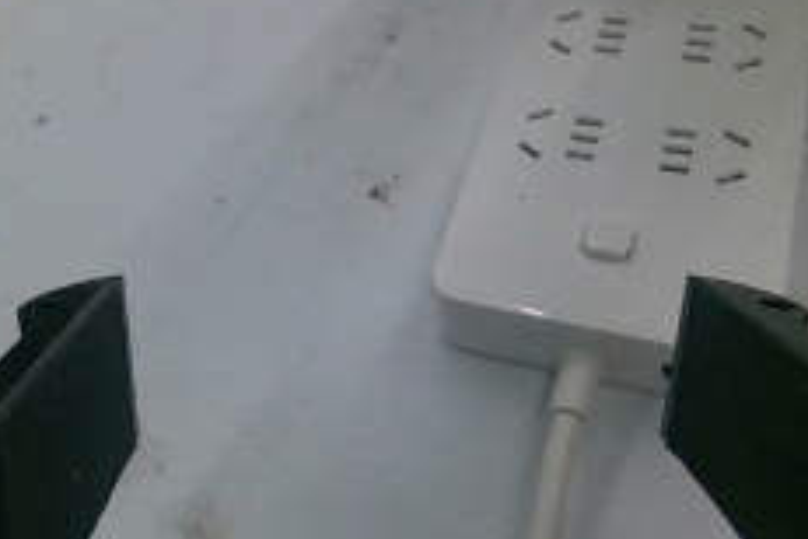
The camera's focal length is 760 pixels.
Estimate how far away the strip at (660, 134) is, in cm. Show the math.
Actual size ≈ 8.5 cm
Endpoints: (488, 113), (800, 151)
Apparent size = sqrt((800 - 488)^2 + (151 - 113)^2) = 314 px
Distance = focal length * actual size / apparent size = 760 * 8.5 / 314 = 20.6 cm
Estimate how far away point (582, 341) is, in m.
0.196
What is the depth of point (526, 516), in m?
0.200
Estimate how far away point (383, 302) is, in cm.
24.1
